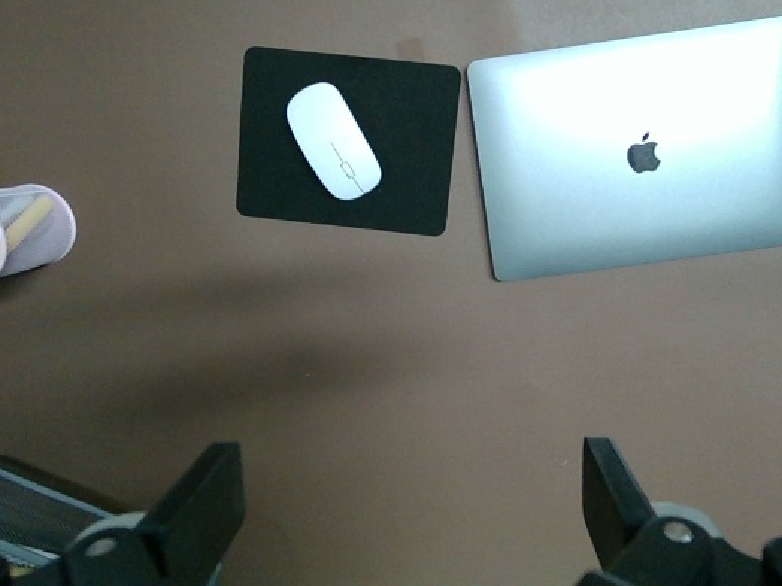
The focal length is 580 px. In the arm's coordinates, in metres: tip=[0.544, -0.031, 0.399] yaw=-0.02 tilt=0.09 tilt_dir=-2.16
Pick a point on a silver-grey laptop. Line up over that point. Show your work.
Silver-grey laptop: pixel (645, 149)
Spot straight below the gripper: (460, 232)
Error right in the image ≈ 0.174 m
Error up in the image ≈ 0.076 m
Image right, in the arm's axes = (cos(yaw), sin(yaw)) = (cos(-0.02), sin(-0.02)) = (1.000, -0.020)
Image up, in the arm's axes = (-sin(yaw), cos(yaw)) = (0.020, 1.000)
Move = error right × image right + error up × image up = 0.174 × (1.000, -0.020) + 0.076 × (0.020, 1.000) = (0.176, 0.073) m
Goal = tip + move = (0.544, -0.031) + (0.176, 0.073) = (0.720, 0.042) m
Distance to move = √(0.176² + 0.073²) = 0.191 m
Already lined up (within 0.02 m)? 0.191 ≥ 0.02, so no
